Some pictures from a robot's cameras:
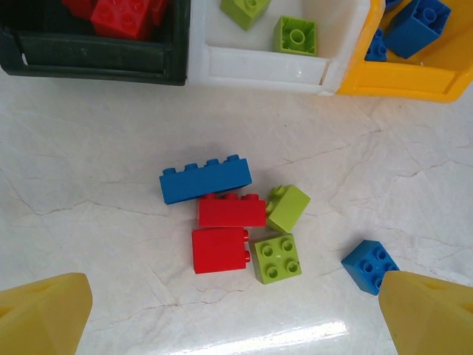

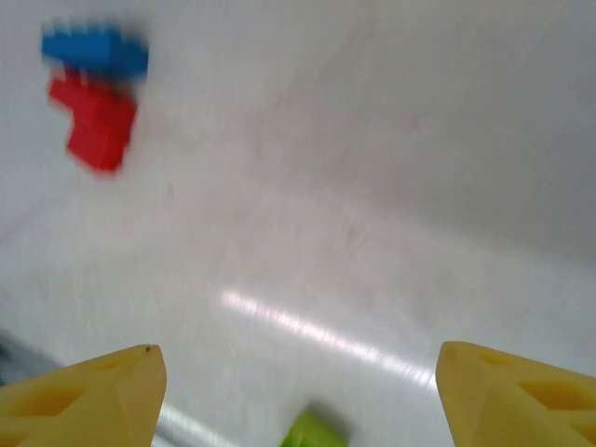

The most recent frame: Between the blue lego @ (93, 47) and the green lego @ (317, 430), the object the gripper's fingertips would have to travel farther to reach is the blue lego.
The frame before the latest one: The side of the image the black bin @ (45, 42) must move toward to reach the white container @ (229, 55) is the right.
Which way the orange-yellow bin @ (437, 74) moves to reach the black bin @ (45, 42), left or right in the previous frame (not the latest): left.
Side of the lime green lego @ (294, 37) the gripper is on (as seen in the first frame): left
